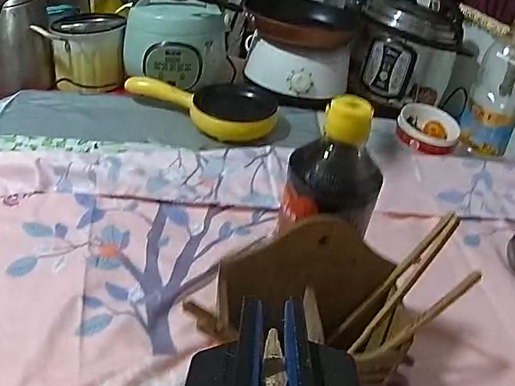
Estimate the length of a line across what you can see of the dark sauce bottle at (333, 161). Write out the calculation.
Actual size ~ 8.7 cm
Opposite edges: (329, 214), (339, 96)
Size in pixels = sqrt((339 - 329)**2 + (214 - 96)**2) = 118 px
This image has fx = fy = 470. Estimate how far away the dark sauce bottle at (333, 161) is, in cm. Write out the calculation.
Depth = focal length * actual size / size in pixels = 470 * 8.7 / 118 = 34.7 cm
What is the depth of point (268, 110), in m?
0.817
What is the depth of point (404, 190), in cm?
72.3
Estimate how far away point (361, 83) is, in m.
1.002
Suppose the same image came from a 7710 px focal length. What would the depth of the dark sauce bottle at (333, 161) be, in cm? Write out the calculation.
Depth = focal length * actual size / size in pixels = 7710 * 8.7 / 118 = 568.4 cm
